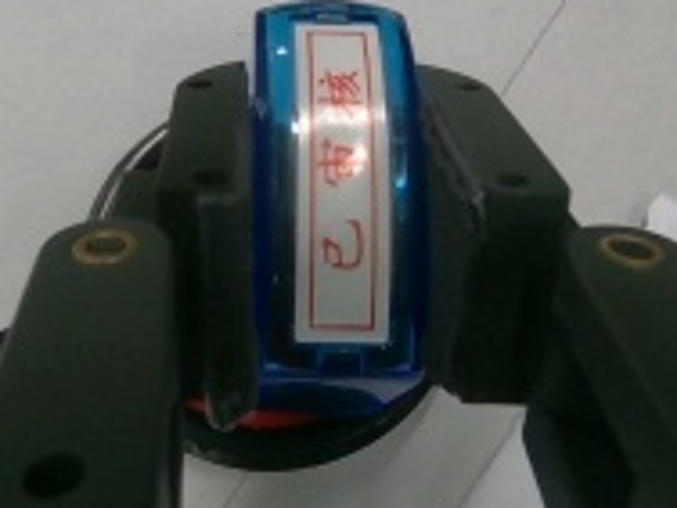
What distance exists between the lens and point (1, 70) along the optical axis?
0.519 feet

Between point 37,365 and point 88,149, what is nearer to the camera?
point 37,365

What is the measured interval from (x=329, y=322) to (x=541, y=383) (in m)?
0.027

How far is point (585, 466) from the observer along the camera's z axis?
8.1 centimetres

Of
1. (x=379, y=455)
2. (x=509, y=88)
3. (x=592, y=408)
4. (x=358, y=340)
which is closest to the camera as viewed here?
(x=592, y=408)

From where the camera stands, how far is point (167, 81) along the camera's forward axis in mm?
160

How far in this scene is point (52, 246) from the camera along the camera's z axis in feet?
0.256

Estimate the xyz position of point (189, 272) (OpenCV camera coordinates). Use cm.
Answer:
(-1.7, 0.2, 8.8)

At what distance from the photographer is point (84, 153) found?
6.09 inches

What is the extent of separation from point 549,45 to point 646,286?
0.348 ft

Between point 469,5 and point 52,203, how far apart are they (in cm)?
9.9

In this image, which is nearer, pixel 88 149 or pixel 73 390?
pixel 73 390

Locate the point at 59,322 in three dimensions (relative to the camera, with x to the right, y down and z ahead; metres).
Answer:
(-0.025, 0.006, 0.067)

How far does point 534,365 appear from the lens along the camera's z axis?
92mm

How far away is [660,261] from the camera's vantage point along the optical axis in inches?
3.21

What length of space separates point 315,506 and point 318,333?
0.051m

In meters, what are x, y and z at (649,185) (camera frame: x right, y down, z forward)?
(0.062, -0.014, 0.163)

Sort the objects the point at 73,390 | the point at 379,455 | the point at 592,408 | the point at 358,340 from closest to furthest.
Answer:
the point at 73,390 → the point at 592,408 → the point at 358,340 → the point at 379,455

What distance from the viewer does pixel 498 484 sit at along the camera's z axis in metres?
0.144

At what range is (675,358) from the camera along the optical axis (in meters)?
0.068

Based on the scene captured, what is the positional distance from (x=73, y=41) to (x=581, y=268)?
12.4cm

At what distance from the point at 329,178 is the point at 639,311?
1.68 inches
